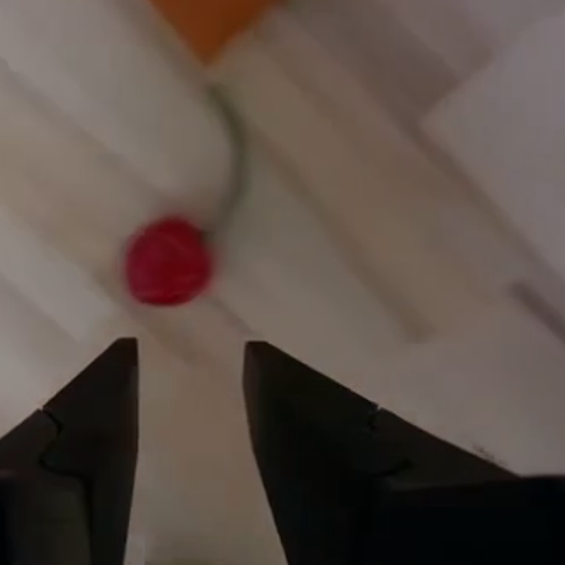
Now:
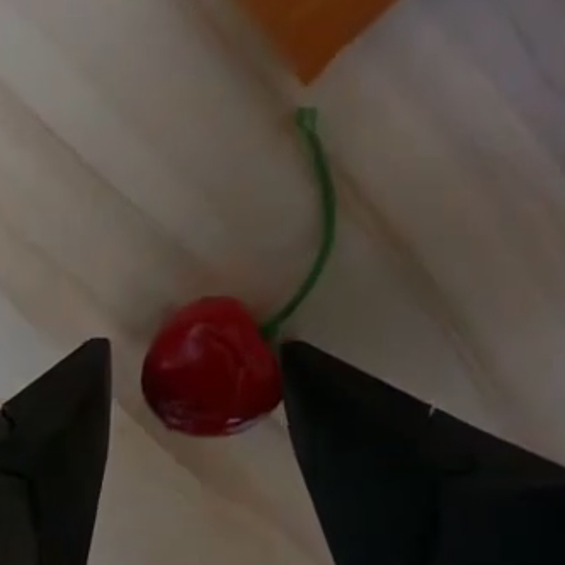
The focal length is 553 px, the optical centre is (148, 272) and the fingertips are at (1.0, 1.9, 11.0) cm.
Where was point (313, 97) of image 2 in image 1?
[215, 75]
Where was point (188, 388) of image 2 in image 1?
[153, 278]
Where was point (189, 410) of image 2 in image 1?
[155, 291]
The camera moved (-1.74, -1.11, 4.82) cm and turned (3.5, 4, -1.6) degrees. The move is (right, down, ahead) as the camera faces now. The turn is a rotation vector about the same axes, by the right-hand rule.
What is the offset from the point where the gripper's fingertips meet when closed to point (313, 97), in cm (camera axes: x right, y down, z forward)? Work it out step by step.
In image 1: (215, 75)
Lens distortion: small
Corrected for the turn = (215, 75) rotated by (-3.5, -4, 1.6) degrees = (180, 115)
Disparity in x = 180 - 313 = -133 px
Pixels from centre = 180 - 148 = 32 px
Depth = (focal length × move right - pixels from centre × move ahead) / disparity = (553 × (-1.74) - 32 × 4.82) / (-133) = (-962.22 - 154.24) / (-133) = -1116.46 / (-133) = 8.4 cm
Right of the camera = (x - centre x) × depth / focal length = (313 - 148) × 8.4 / 553 = 2.5 cm
Down from the camera = (y - centre y) × depth / focal length = (97 - 272) × 8.4 / 553 = -2.7 cm
From the fingertips = (right, down, depth) - fingertips = (2.5, -2.7, 8.4) - (1.0, 1.9, 11.0) = (1.5, -4.6, -2.6) cm
Between the fingers? no
